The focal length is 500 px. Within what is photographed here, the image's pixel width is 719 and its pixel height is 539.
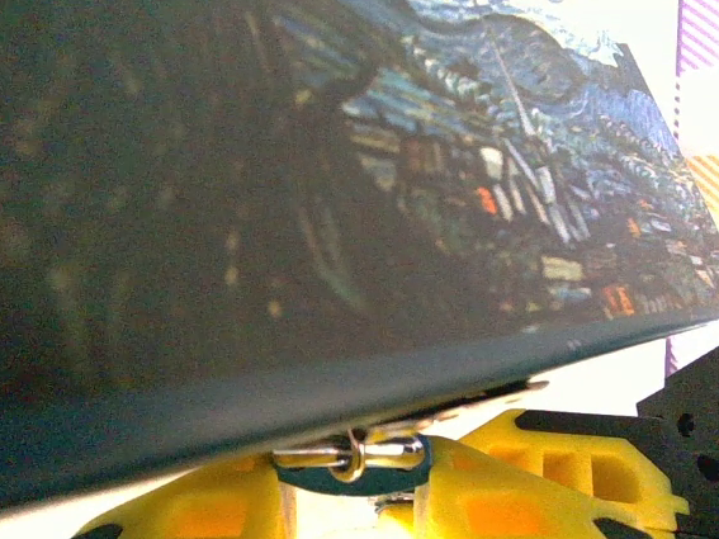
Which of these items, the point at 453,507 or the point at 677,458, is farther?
the point at 677,458

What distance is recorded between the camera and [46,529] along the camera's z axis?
0.127m

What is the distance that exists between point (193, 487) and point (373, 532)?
0.177m

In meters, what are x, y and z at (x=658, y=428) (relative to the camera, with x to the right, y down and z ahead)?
(0.073, 0.039, 0.121)

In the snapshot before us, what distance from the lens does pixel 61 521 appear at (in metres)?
0.129

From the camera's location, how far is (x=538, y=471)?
0.119 metres

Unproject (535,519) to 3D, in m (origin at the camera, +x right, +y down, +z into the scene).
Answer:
(0.024, 0.034, 0.067)

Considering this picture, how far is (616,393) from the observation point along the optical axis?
44.2 cm

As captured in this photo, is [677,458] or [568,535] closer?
[568,535]

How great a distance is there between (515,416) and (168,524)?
0.092 m

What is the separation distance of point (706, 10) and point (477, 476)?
61.5cm

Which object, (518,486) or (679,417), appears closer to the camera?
(518,486)

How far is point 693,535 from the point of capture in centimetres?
10.6

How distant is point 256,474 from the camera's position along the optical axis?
0.246 feet

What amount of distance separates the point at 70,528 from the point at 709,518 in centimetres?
15.8

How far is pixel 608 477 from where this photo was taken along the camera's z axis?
119 millimetres

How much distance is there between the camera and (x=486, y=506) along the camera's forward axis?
70mm

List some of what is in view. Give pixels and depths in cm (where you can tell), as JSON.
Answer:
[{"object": "padlock", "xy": [348, 458], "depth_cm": 7.6}, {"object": "box", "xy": [334, 164]}]
